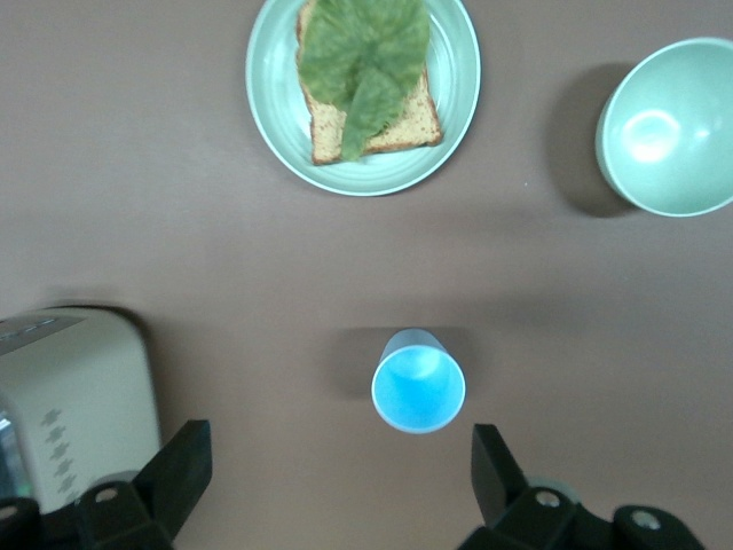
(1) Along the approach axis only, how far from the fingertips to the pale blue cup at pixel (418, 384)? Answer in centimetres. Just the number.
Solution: 27
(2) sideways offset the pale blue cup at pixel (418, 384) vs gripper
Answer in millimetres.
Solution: right 58
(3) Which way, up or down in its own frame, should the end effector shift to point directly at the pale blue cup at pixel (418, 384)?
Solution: down
